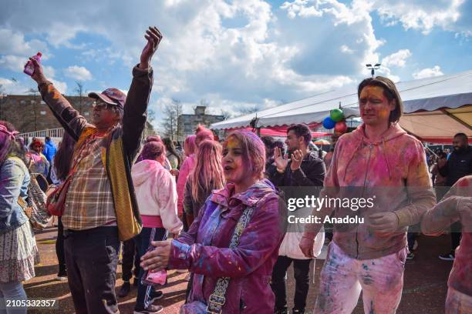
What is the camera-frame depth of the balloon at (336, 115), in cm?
543.8
